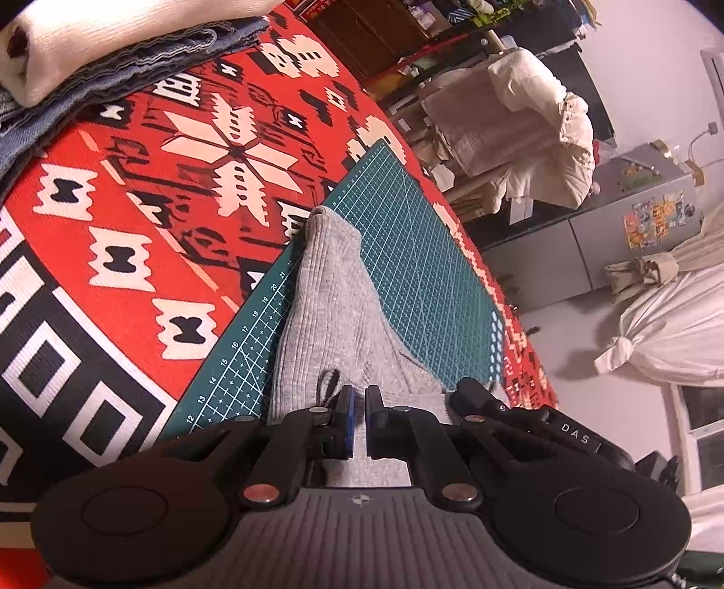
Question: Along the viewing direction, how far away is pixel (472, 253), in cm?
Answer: Roughly 43.5 centimeters.

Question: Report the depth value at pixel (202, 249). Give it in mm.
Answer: Approximately 147 millimeters.

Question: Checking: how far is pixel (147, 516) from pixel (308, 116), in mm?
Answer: Somewhere around 282 millimeters.

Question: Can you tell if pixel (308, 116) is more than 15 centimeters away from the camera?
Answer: Yes

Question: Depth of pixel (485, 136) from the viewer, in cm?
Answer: Pixel (485, 136) sits about 84.8 centimeters away.

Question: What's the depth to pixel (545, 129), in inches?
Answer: About 29.3 inches.

